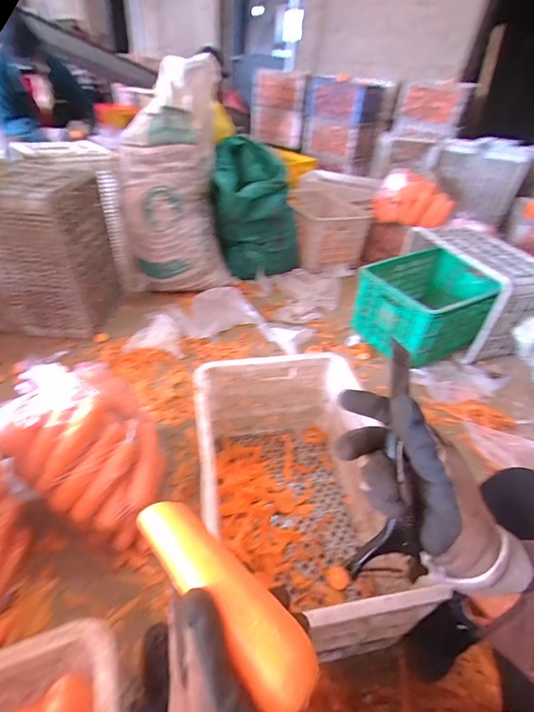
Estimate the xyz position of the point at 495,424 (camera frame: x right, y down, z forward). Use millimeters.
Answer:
(697, 208, 1070)

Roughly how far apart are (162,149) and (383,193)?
101.4 centimetres

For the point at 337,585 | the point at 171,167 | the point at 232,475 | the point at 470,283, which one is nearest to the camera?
the point at 337,585

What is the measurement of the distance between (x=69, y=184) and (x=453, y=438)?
1.374m

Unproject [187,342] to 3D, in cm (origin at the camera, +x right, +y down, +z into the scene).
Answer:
(-28.6, -5.0, 126.3)

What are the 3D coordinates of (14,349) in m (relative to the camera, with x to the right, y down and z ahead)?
(-0.892, -0.023, 1.244)

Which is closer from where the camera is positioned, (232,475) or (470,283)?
(232,475)

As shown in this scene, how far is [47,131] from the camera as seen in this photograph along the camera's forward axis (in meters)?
1.643

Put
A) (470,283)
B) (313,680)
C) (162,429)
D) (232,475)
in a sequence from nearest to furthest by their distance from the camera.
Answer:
1. (313,680)
2. (232,475)
3. (162,429)
4. (470,283)

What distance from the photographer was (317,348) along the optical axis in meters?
1.312

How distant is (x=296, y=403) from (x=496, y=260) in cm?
93.7

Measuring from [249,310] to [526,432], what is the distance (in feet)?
3.191

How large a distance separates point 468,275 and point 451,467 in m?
1.382

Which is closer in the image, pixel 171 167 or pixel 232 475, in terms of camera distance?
pixel 232 475

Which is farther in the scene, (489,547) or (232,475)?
(232,475)

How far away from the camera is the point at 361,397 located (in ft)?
1.035

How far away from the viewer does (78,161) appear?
1261mm

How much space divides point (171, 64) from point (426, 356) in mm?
1323

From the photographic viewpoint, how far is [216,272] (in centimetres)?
154.9

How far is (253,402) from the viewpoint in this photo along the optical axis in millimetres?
907

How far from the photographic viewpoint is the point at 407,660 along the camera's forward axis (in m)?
0.625

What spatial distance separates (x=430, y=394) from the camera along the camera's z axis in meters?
1.165

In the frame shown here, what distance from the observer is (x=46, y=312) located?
3.861 ft
